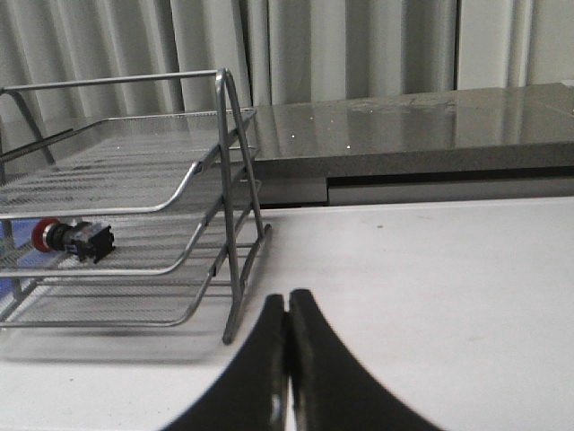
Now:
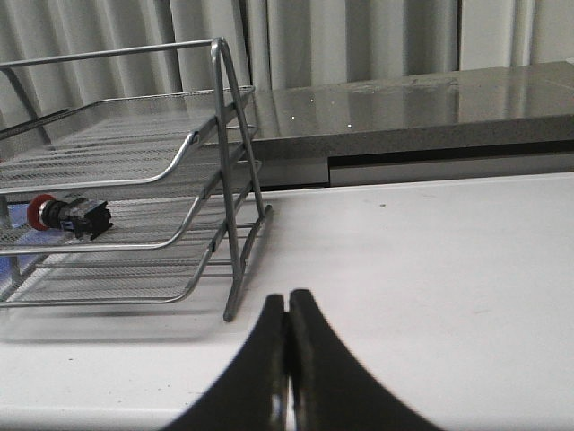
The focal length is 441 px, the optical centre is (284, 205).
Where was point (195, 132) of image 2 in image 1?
[199, 162]
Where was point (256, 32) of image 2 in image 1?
[258, 48]
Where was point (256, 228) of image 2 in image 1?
[256, 248]
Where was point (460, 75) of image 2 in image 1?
[457, 95]
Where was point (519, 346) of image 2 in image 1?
[511, 376]
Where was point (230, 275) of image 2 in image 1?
[230, 296]
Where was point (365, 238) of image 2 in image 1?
[362, 261]
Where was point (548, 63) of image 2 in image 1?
[544, 85]
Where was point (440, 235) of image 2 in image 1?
[436, 260]
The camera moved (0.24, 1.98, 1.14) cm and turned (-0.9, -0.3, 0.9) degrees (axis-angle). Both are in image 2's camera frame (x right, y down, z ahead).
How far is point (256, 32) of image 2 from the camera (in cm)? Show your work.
In image 1: (258, 48)
Lens distortion: small
With the camera's turn undone = (258, 48) rotated by (0.9, 0.3, -0.9) degrees = (258, 41)
Shift in y = 41 - 32 = 9 px, too small to triangulate
Estimated depth ~ 128.1 cm
